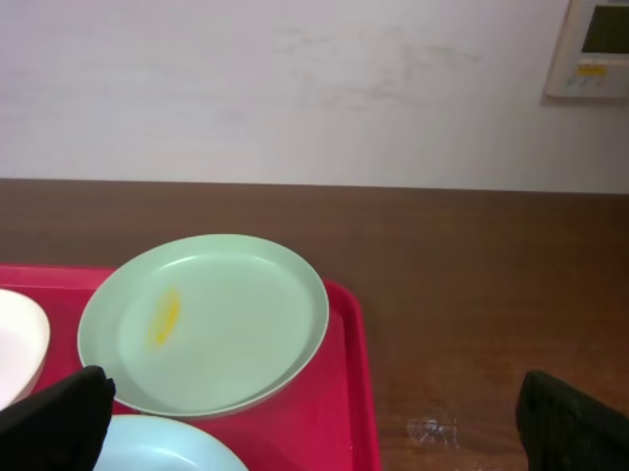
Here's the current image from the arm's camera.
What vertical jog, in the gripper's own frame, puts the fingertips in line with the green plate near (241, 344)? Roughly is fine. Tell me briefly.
Go 14 centimetres down.
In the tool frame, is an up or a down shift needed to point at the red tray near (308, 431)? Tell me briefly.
The gripper should go down.
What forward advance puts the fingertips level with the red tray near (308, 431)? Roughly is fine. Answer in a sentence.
The red tray lies ahead of the gripper tips, along the gripper axis, by 12 centimetres.
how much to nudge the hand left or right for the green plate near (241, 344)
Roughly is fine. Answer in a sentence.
The sideways correction needed to align the end effector with the green plate is 6 centimetres to the left.
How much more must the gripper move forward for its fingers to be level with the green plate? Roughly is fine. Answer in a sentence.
In the pointing direction, the distance still to close between the jaws and the green plate is 19 centimetres.
